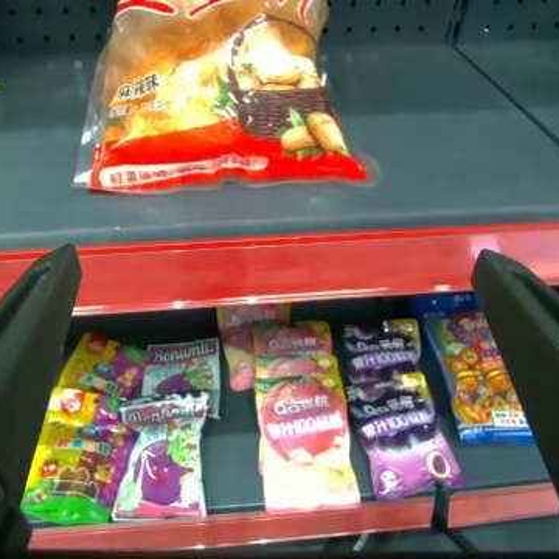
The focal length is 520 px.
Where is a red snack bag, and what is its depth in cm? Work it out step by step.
Pixel: (218, 95)
Opposite edges: (92, 96), (326, 96)
Size in the image = 326 − 92 = 234 px
Physical size ≈ 15.1 cm
Depth = focal length × physical size ÷ size in the image = 520 × 15.1 ÷ 234 = 33.6 cm
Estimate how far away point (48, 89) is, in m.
0.445
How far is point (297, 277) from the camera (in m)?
0.304
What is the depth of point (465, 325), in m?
0.739
